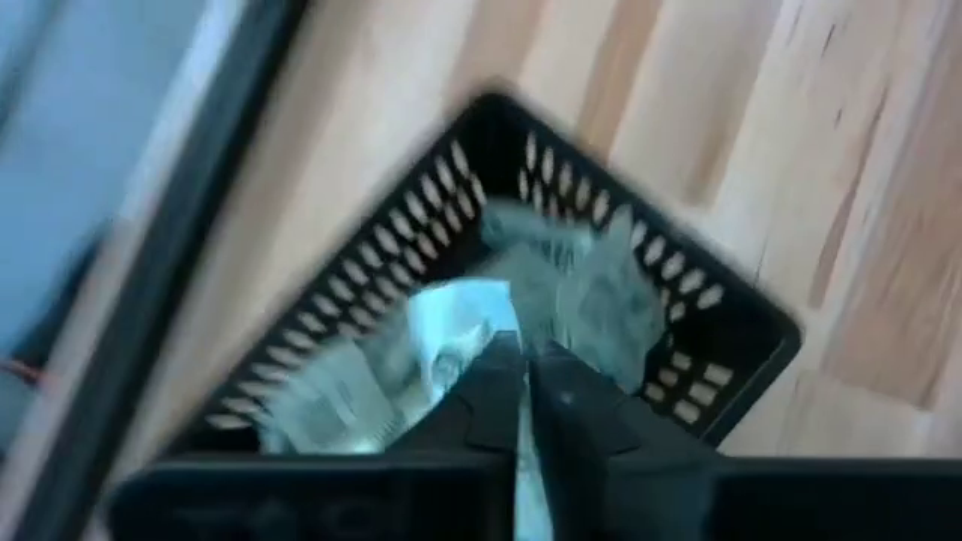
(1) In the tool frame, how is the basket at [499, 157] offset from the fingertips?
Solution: 0.5cm to the left, then 3.7cm up, then 6.7cm forward
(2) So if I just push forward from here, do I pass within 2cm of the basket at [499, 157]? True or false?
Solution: False
